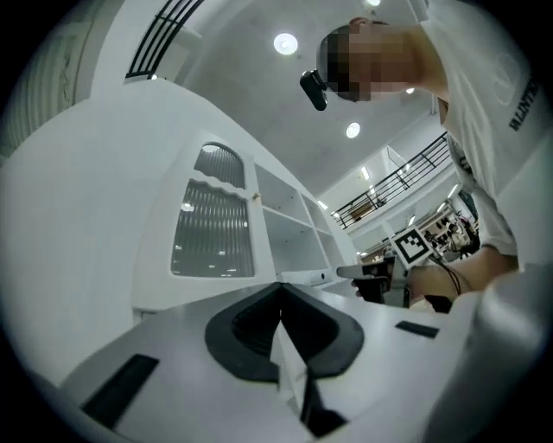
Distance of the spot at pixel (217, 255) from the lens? 0.259 meters
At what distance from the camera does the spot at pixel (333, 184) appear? 6.069 meters
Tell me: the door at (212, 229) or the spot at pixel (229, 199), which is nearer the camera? The door at (212, 229)
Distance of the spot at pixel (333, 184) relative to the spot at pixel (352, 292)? 6.190 meters
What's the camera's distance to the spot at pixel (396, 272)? 0.178 meters
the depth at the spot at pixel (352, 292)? 0.757 meters
